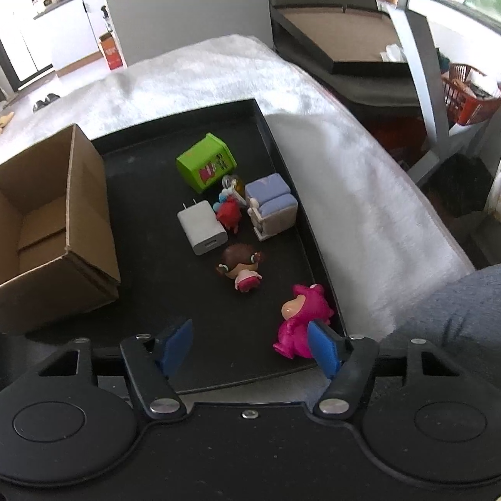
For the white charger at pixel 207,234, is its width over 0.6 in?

Yes

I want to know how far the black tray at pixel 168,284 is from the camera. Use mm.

About 264 mm

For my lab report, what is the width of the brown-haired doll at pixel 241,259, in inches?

About 1.7 in

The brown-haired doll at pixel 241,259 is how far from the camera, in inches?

About 9.8 in

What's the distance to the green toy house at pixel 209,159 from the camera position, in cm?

About 28.2 cm

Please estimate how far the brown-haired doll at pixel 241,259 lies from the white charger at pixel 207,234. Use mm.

About 45 mm

